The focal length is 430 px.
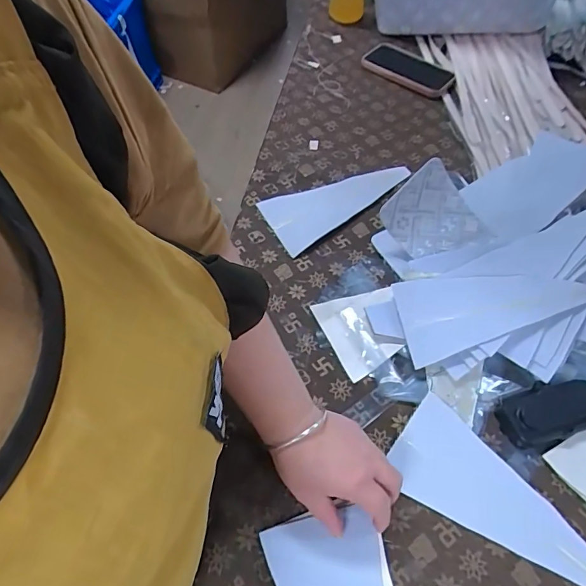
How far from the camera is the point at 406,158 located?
25.86 inches

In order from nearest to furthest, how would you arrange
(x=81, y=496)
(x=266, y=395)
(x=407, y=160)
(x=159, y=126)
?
(x=81, y=496)
(x=159, y=126)
(x=266, y=395)
(x=407, y=160)

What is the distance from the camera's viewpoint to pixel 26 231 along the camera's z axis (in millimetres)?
148

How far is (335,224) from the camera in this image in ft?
1.953

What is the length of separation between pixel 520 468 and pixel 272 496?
257 mm

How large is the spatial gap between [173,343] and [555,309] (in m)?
0.455

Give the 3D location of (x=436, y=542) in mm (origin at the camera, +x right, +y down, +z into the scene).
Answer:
(136, 238, 406)

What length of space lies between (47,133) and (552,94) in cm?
84.9

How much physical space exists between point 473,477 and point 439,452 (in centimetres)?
3.9

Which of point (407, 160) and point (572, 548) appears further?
point (407, 160)

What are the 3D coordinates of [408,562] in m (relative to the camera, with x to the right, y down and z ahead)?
(0.108, 0.251, 0.398)

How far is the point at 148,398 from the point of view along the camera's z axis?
175mm

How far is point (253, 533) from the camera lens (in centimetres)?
40.9

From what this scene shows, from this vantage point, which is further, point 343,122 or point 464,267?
point 343,122

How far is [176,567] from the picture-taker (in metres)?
0.199

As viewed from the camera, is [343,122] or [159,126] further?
[343,122]

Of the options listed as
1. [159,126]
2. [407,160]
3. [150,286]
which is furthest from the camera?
[407,160]

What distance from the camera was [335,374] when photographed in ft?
1.624

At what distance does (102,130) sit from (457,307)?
41.2 centimetres

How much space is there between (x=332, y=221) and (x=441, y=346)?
227 mm

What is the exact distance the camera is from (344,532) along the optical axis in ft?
1.328

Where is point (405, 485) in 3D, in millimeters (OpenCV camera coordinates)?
(113, 193, 428)

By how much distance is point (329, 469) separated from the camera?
359 millimetres
